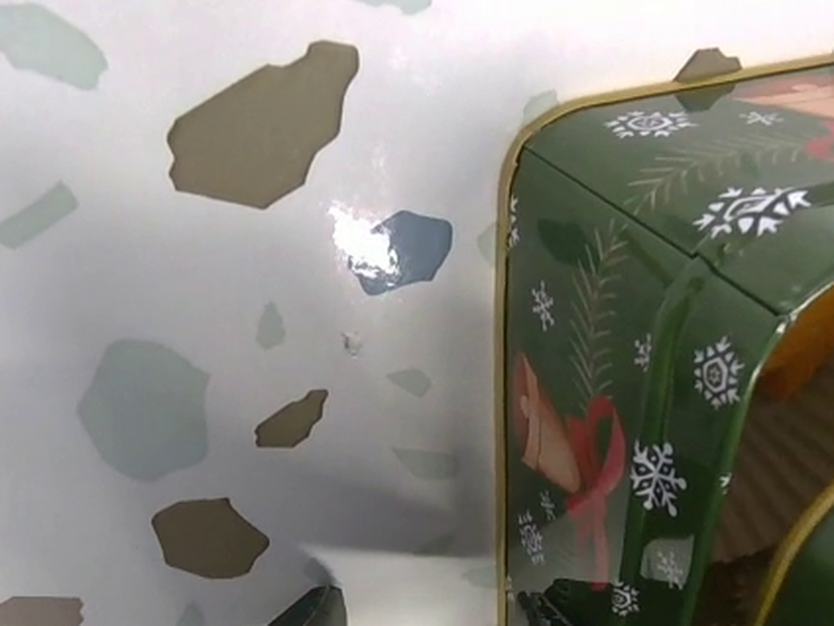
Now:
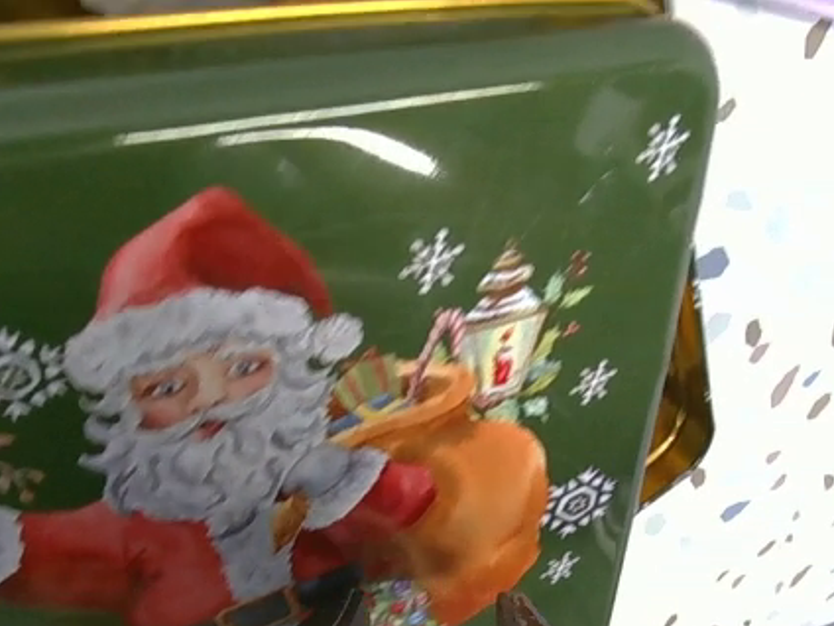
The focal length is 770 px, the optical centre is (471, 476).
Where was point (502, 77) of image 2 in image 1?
out of view
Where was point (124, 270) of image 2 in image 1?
moved
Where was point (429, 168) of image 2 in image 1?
out of view
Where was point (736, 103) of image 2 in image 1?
out of view
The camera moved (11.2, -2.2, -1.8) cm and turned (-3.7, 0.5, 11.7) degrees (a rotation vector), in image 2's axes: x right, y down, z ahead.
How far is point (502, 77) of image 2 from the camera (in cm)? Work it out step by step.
Match in image 1: out of view, so can't triangulate
Depth by eye ≈ 9.5 cm
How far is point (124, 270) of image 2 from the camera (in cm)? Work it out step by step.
Match in image 1: it moved, so can't triangulate
Depth by eye ≈ 8.7 cm
